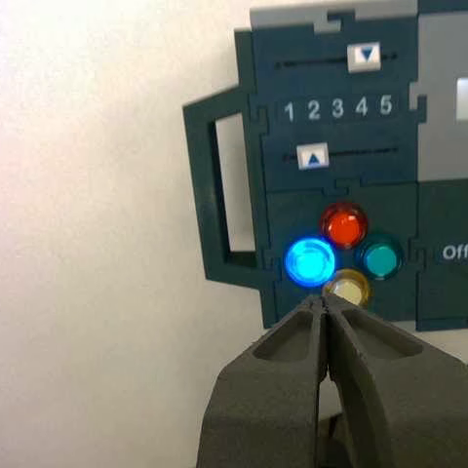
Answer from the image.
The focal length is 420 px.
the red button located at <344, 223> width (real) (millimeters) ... 31
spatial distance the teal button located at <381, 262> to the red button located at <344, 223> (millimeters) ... 37
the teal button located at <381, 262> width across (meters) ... 0.022
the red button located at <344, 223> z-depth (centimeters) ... 27.4
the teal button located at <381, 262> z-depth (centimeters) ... 28.2
